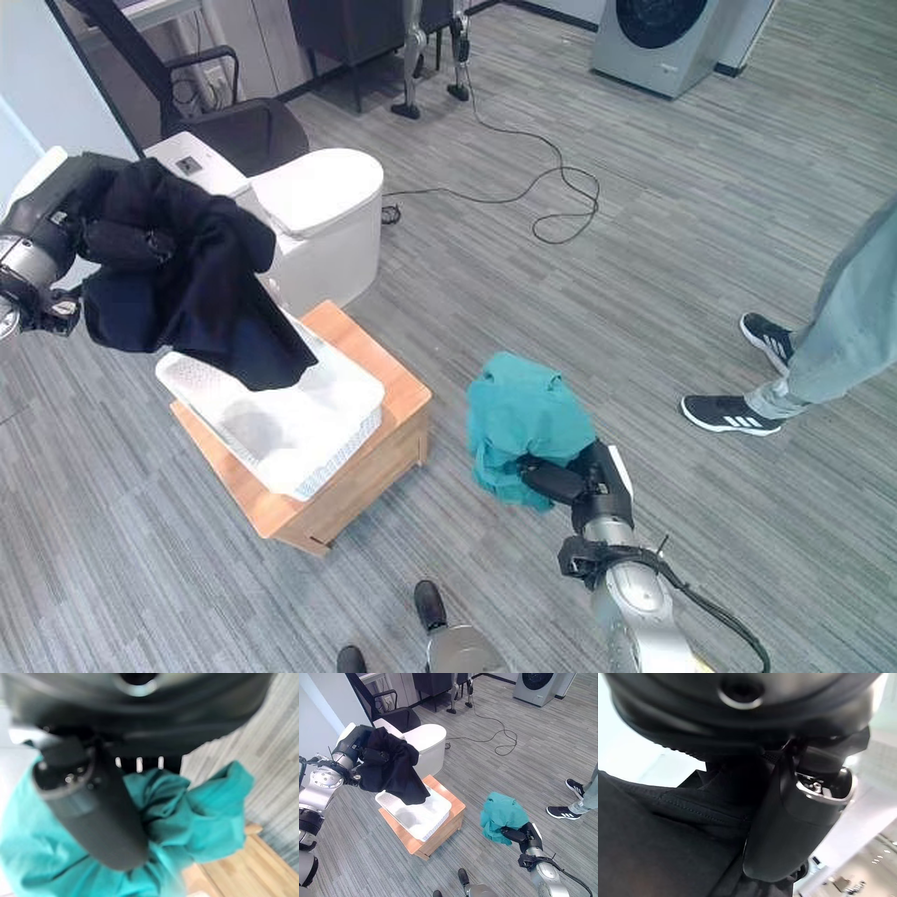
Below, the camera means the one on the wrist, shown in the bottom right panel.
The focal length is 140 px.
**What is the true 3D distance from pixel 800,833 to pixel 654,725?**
around 7.5 cm

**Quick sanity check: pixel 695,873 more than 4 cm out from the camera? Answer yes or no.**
yes

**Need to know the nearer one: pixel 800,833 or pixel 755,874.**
pixel 800,833

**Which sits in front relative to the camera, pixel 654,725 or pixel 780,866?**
pixel 654,725

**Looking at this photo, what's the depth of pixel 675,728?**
around 5.4 cm

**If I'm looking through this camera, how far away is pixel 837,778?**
around 6.3 cm

